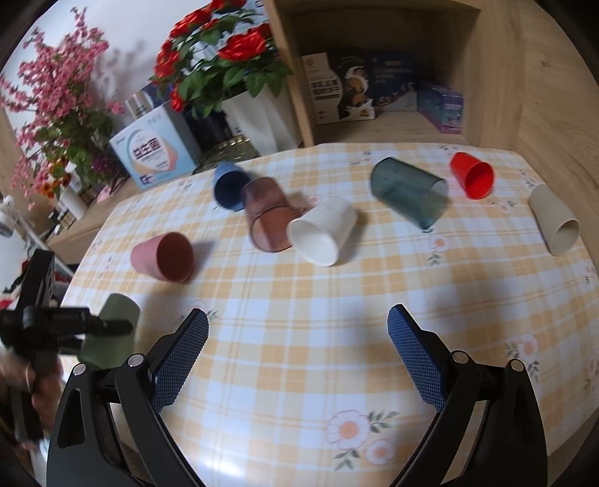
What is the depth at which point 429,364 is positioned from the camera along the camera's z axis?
66mm

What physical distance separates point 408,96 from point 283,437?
33.25 inches

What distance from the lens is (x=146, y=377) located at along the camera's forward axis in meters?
0.06

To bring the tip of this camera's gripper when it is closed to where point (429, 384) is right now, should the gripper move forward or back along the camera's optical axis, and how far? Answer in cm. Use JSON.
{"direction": "back", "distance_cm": 6.6}

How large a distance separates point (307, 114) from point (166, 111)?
395 millimetres

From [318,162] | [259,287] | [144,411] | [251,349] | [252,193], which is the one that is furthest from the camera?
[318,162]

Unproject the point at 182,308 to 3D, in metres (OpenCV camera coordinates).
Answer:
(-0.155, 0.081, 0.285)

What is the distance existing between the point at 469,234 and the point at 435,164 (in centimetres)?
17.9

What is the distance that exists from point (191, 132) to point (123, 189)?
49.4 cm

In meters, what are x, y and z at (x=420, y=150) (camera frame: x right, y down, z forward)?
(0.255, -0.202, 0.393)

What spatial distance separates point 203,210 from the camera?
1.383 feet

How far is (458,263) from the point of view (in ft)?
0.74

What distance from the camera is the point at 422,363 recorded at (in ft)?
0.23

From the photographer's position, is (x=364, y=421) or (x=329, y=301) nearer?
(x=364, y=421)

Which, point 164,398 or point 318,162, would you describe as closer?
point 164,398

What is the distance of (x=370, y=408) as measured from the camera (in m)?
0.16

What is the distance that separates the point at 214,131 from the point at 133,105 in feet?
1.09

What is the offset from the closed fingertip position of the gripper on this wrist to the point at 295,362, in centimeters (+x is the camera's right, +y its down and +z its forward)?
(-0.1, 7.6, 8.1)

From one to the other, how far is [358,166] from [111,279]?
1.803ft

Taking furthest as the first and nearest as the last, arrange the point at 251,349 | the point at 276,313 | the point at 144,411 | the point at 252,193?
the point at 252,193, the point at 276,313, the point at 251,349, the point at 144,411

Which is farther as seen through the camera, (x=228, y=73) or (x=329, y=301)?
(x=228, y=73)

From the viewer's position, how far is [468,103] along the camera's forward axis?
1.188 feet

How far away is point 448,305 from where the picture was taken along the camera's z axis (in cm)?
20.1

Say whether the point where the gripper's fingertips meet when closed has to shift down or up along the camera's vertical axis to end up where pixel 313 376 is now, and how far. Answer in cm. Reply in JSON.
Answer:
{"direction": "down", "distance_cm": 8.5}

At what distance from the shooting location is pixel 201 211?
0.42 meters

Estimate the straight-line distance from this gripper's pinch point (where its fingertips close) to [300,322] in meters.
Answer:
0.12

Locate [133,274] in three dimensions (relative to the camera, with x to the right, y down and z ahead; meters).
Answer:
(-0.306, 0.047, 0.360)
